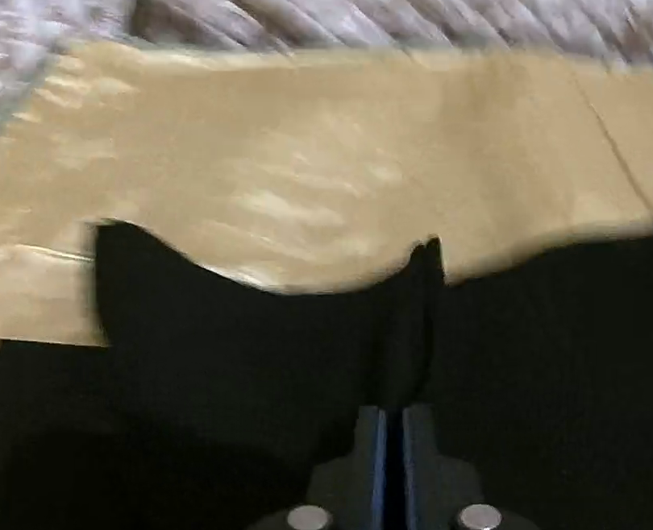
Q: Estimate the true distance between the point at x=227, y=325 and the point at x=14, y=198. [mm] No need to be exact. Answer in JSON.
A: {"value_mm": 173}
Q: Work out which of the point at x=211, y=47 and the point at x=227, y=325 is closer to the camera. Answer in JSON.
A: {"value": "point at x=227, y=325"}
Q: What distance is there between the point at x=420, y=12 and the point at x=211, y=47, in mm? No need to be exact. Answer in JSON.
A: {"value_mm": 180}
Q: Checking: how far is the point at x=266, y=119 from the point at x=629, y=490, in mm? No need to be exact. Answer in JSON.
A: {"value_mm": 259}
